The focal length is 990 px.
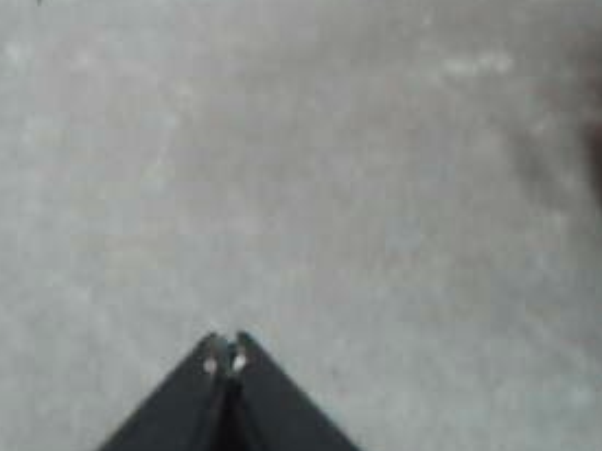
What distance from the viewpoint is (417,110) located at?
15.45 inches

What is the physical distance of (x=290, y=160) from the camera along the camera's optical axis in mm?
359

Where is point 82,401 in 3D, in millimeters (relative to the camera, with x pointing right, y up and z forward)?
(-58, -47, 265)

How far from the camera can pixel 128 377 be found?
0.273 meters

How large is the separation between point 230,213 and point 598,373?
124 millimetres

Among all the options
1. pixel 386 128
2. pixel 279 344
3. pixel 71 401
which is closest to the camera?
pixel 71 401

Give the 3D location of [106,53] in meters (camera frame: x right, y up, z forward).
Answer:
(-0.083, 0.073, 0.415)

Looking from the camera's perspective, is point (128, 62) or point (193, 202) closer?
point (193, 202)

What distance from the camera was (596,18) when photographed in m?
0.465

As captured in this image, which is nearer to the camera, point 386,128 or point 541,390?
point 541,390

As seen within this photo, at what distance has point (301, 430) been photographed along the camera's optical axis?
0.102 metres

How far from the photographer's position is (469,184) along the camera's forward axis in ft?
1.165

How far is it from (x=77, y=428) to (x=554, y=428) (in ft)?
0.409

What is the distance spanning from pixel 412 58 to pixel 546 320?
16.1cm

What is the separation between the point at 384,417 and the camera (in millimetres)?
269

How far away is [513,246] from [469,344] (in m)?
0.051

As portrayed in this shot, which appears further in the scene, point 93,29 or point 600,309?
point 93,29

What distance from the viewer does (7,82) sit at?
391 millimetres

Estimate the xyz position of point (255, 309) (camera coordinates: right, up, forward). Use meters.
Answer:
(-0.014, -0.025, 0.297)

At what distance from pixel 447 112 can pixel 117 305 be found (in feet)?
0.537

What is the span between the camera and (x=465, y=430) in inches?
10.54

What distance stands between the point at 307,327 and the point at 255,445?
195mm

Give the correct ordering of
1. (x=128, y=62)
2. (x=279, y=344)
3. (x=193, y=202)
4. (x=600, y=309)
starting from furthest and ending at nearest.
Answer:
1. (x=128, y=62)
2. (x=193, y=202)
3. (x=600, y=309)
4. (x=279, y=344)
